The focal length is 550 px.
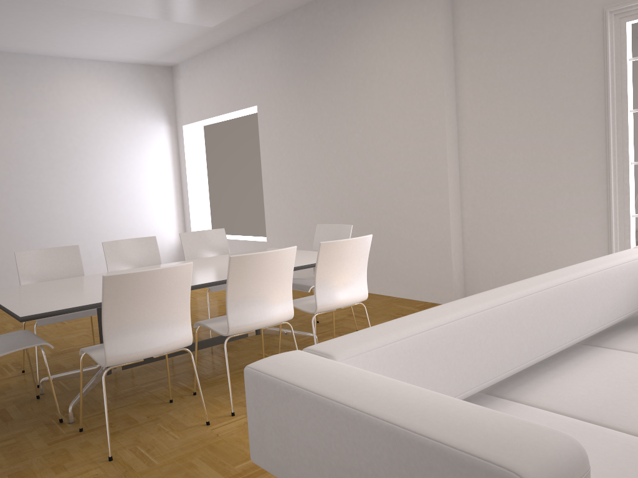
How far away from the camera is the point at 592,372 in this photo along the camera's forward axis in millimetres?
2064

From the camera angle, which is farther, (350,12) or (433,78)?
(350,12)

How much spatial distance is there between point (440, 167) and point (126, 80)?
6032mm

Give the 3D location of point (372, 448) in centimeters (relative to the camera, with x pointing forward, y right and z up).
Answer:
(105, 10, -42)

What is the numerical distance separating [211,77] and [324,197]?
3.20m

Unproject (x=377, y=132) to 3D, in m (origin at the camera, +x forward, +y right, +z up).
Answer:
(6.05, 0.65, 1.04)

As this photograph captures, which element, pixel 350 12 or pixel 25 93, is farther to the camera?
pixel 25 93

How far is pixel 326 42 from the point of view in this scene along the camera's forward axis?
21.5ft

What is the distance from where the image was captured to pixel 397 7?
5.66m

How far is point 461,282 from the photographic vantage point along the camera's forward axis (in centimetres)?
556

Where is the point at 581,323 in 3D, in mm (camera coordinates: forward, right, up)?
(2205, 1048, -383)

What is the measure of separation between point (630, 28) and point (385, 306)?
3227mm

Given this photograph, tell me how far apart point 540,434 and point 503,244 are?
4498mm

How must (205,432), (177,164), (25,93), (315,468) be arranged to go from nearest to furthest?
(315,468)
(205,432)
(25,93)
(177,164)

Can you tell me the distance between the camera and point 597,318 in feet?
7.52

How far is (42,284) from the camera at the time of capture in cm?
384

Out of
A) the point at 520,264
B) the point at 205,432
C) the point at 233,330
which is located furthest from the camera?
the point at 520,264

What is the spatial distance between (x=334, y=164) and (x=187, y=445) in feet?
14.2

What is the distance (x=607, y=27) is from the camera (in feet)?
14.0

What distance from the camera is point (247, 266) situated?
316 cm

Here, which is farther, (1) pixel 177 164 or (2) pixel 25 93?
(1) pixel 177 164

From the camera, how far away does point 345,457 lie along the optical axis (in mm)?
1120

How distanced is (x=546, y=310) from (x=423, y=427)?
4.15 feet
